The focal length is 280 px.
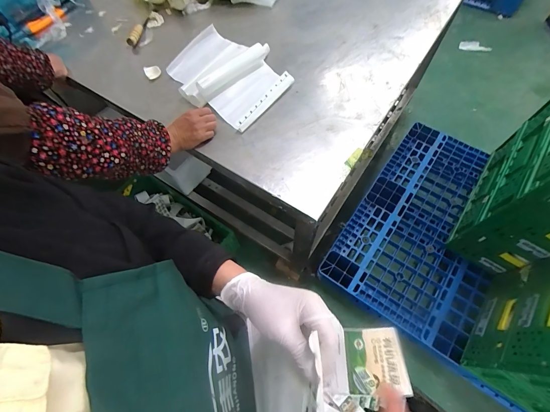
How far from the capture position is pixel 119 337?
200mm

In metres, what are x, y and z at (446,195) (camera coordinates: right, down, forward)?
(0.831, -0.050, 1.369)

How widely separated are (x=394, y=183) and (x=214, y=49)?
3.327 feet

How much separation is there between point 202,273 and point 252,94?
1.742 feet

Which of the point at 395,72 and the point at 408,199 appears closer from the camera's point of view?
the point at 395,72

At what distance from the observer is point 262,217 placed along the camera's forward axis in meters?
1.284

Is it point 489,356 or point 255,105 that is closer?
point 255,105

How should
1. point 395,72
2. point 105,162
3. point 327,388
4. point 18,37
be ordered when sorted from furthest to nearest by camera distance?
point 18,37 > point 395,72 > point 105,162 > point 327,388

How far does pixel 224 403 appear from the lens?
27.3 centimetres

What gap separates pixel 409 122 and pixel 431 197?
0.586m

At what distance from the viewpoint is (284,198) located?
2.073ft

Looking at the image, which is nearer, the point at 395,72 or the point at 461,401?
the point at 395,72

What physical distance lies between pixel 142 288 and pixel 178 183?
1128 mm

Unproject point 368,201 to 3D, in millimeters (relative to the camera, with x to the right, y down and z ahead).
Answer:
(442, -20, 1340)

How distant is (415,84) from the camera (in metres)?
1.391

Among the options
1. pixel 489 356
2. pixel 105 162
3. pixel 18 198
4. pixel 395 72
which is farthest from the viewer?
pixel 489 356

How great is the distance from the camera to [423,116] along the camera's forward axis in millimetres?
1743

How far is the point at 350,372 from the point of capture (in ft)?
0.876

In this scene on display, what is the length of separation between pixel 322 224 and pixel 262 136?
628 millimetres

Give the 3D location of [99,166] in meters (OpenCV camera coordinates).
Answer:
(-0.309, -0.069, 0.498)

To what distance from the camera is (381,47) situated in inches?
31.22

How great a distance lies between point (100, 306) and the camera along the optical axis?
0.650ft

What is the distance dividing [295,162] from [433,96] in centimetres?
154.3
